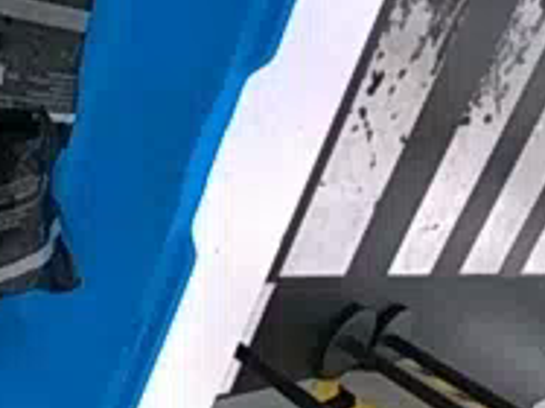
How much farther away does the spot at (488, 211) sit than the spot at (394, 179)?
2.6 feet

How much farther away does the spot at (473, 155) sit than the spot at (319, 316)?
1.2 feet

How much farther away does the spot at (540, 255) sit than the spot at (526, 153)?
3.2 feet

How far is the spot at (473, 155) from the spot at (526, 153)?
1.8 feet

Taking depth into account, what's the distance between the spot at (540, 255) and the spot at (488, 211)?
3.9 feet

I'd like the distance from the camera to the spot at (173, 208).
0.9 feet

